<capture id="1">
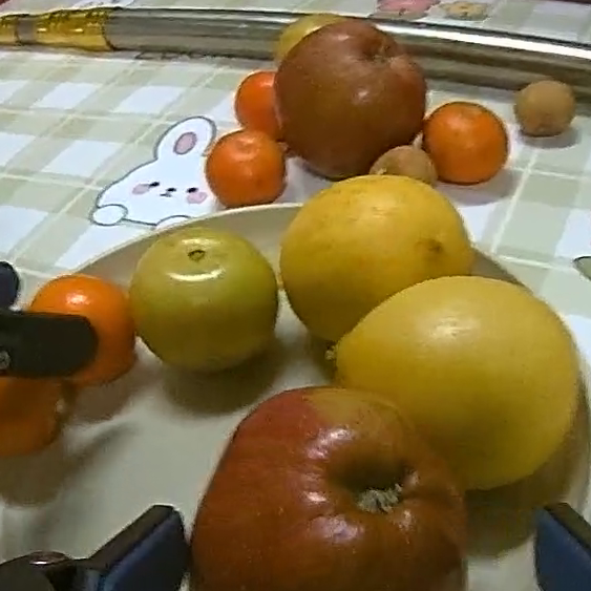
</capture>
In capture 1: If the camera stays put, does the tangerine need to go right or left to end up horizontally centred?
left
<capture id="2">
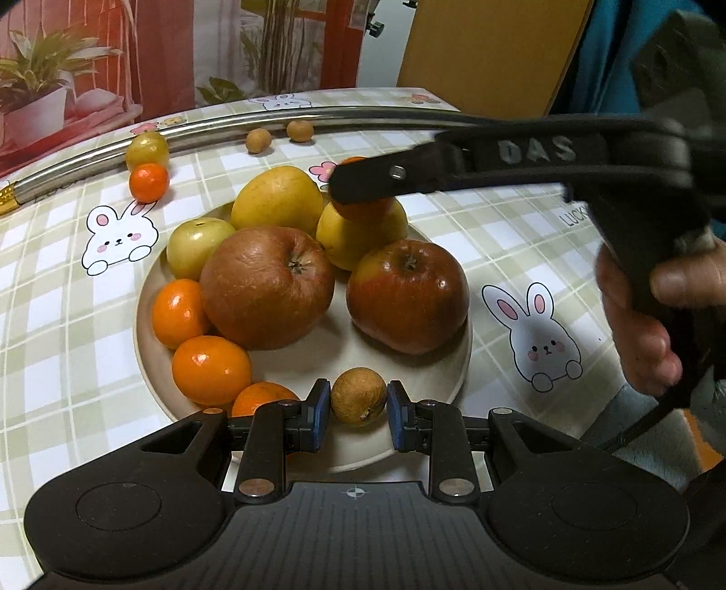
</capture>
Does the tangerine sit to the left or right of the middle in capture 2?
left
